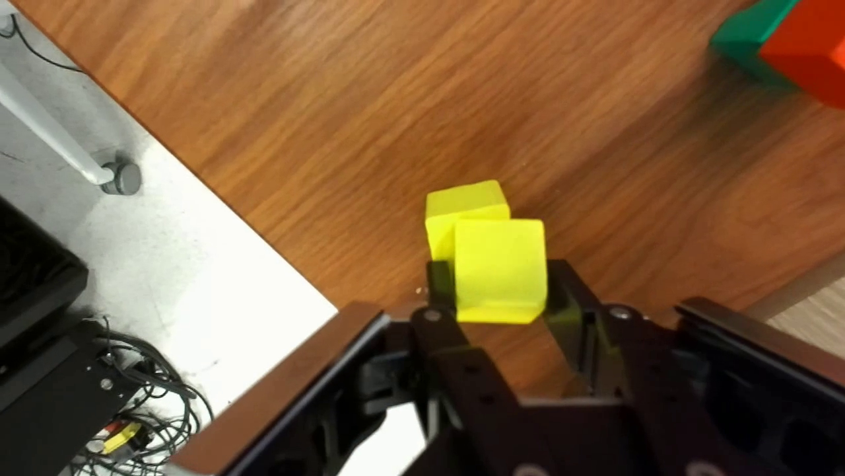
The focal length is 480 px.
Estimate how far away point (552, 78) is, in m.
0.18
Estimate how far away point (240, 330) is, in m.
1.16
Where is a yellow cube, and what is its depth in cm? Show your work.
Location: (500, 245)
Edge pixels: (500, 220), (500, 322)
Size in pixels = 322 - 220 = 102 px
True size ≈ 3.5 cm
Distance from the camera = focal length · true size / size in pixels = 480 · 3.5 / 102 = 16.5 cm
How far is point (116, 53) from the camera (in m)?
0.18
